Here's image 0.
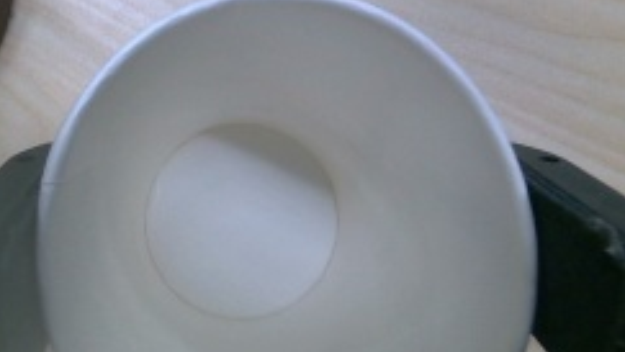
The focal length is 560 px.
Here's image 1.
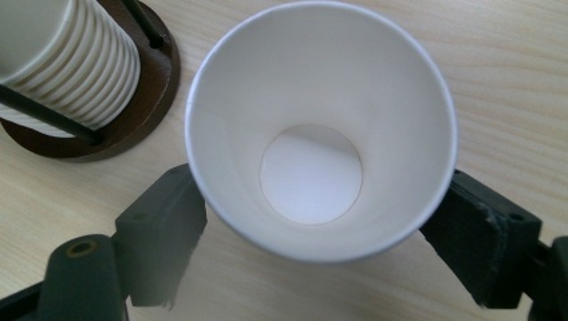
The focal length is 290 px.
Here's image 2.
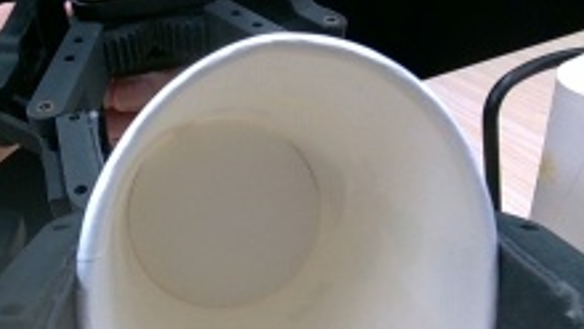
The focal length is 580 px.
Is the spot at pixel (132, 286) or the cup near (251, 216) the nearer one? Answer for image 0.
the spot at pixel (132, 286)
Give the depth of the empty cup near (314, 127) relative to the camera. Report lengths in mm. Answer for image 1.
approximately 155 millimetres
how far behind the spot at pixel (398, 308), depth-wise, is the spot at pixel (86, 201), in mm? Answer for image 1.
approximately 23 millimetres
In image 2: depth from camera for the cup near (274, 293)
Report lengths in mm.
approximately 160 millimetres
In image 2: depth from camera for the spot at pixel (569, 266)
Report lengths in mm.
approximately 83 millimetres
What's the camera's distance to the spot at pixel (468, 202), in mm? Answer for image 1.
approximately 73 millimetres
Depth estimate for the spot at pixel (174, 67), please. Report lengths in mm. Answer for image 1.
approximately 167 millimetres
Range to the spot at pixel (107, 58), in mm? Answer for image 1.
approximately 137 millimetres
